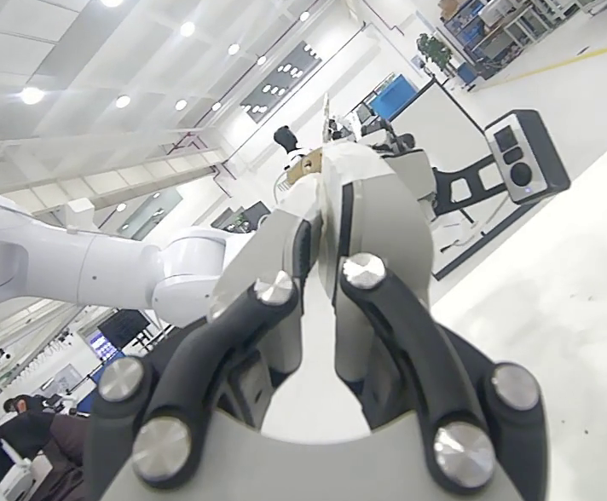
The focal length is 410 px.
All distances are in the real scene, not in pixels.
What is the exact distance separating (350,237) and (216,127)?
6.856 meters

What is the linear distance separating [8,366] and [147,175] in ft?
10.188

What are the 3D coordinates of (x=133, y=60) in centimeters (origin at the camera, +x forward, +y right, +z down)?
(479.3, -216.3, -240.3)

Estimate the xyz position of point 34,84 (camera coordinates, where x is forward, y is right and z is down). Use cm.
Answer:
(401.6, -290.8, -175.7)

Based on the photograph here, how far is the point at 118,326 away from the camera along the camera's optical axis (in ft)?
16.218

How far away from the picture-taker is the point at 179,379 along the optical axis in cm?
7.3

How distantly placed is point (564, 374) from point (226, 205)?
5919mm

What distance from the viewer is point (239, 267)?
0.311 ft

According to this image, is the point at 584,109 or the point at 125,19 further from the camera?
the point at 125,19

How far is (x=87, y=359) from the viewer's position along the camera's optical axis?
5.162 metres

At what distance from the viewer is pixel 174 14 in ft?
15.131

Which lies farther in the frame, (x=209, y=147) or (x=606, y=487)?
(x=209, y=147)

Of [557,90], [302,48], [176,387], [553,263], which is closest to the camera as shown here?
[176,387]

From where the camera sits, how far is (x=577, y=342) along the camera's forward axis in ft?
1.253

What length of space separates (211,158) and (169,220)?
1.138 meters

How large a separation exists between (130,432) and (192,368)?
0.013m

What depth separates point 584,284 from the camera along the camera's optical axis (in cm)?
42.6

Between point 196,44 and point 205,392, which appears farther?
point 196,44

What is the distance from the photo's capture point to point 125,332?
195.14 inches

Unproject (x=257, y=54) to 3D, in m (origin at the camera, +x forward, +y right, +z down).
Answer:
(6.228, -0.709, -3.217)

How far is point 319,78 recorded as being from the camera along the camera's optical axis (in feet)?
19.761

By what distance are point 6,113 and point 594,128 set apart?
5372mm

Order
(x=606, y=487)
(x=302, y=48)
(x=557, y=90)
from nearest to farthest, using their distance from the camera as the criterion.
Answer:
1. (x=606, y=487)
2. (x=557, y=90)
3. (x=302, y=48)
